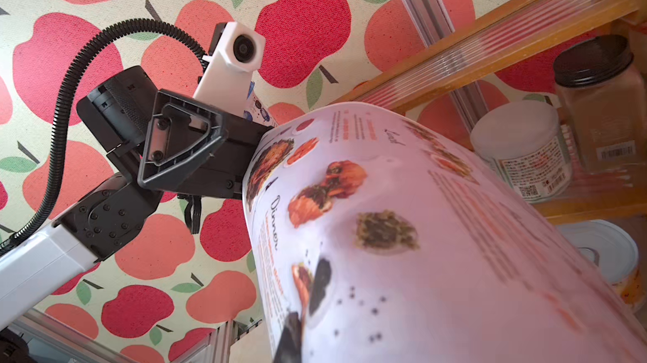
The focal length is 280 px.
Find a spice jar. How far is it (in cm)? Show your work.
Pixel: (600, 101)
Opposite edges: (585, 41), (626, 165)
Apparent size = √((626 - 585)² + (165 - 41)²) = 131 px
Physical size ≈ 10.5 cm
Depth = focal length × physical size / apparent size = 280 × 10.5 / 131 = 22.4 cm
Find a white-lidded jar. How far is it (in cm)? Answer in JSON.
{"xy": [518, 154], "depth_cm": 24.9}
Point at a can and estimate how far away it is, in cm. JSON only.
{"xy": [605, 261], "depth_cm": 27.3}
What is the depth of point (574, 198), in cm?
25.5
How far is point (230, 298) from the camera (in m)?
0.708
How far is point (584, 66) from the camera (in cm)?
21.7
